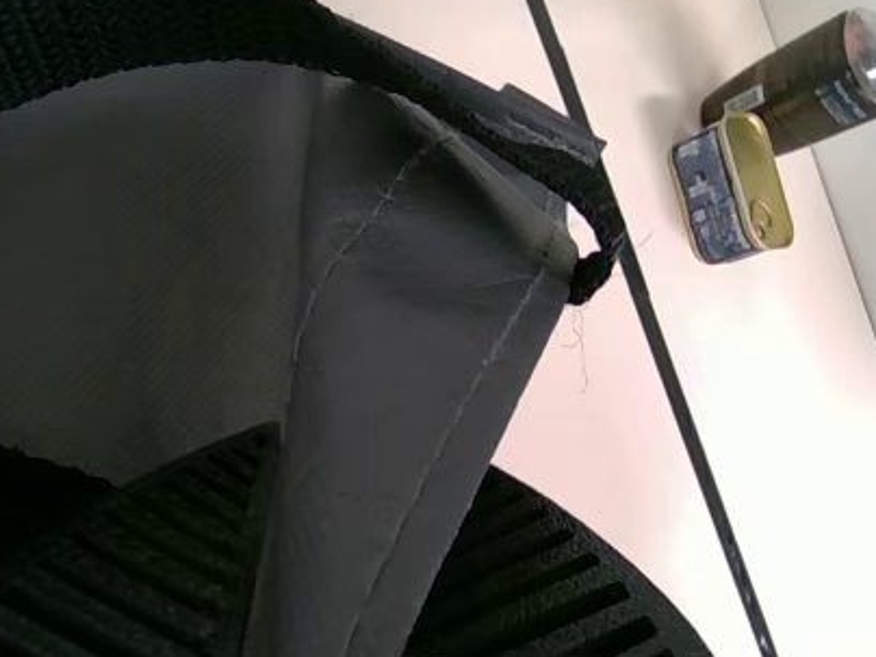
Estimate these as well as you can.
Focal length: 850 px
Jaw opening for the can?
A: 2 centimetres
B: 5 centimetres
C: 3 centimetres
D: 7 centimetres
D
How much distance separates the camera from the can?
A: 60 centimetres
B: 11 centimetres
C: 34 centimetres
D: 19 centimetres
A
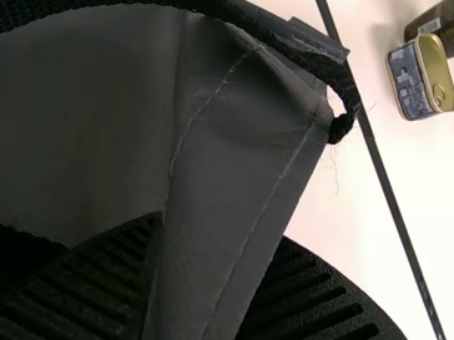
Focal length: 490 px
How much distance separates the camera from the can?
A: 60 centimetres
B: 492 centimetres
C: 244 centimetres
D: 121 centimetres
A
